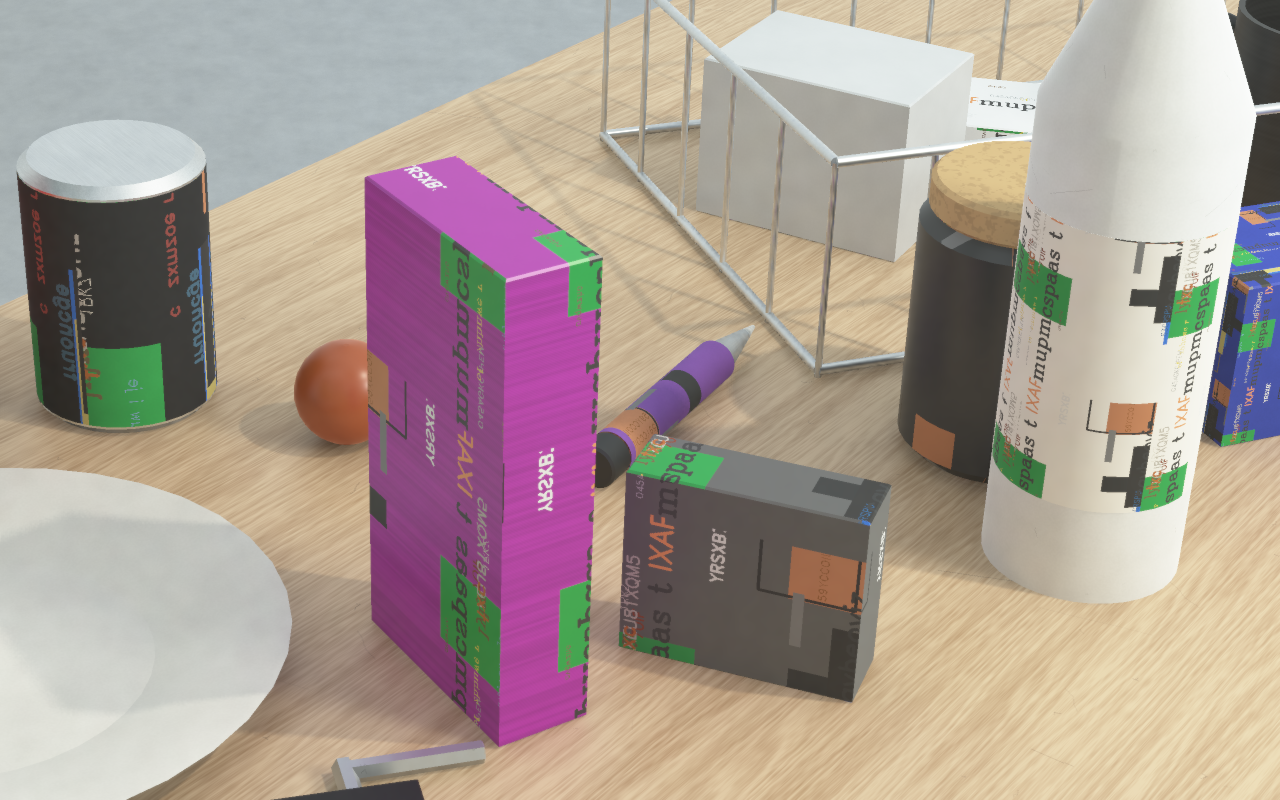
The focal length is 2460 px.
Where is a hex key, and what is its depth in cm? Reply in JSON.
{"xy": [406, 763], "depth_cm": 81.3}
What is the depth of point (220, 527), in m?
0.914
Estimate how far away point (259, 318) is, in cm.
109.6
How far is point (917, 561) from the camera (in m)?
0.943
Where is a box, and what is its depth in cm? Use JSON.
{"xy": [482, 442], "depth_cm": 78.4}
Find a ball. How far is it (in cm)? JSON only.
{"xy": [335, 392], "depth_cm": 97.6}
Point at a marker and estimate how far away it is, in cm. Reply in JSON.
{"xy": [665, 404], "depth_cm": 100.8}
